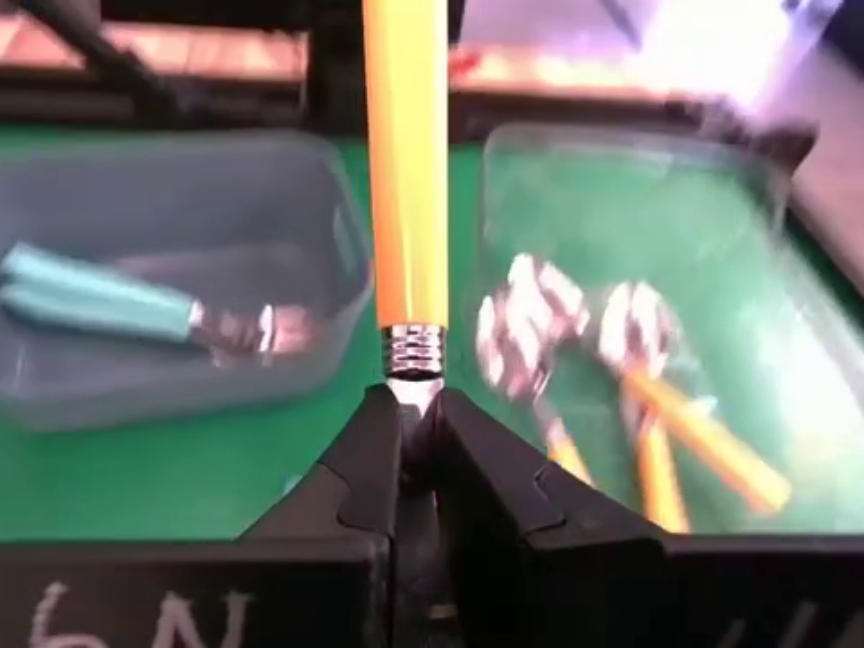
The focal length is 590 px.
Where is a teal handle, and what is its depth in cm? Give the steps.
Position in the image: (47, 306)
Edges: (1, 301), (187, 323)
Size in the image = √((187 − 1)² + (323 − 301)²) = 187 px
True size ≈ 10.2 cm
Depth = focal length × true size / size in the image = 590 × 10.2 / 187 = 32.2 cm
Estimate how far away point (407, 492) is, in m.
0.09
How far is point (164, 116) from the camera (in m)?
0.46
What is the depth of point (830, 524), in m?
0.30
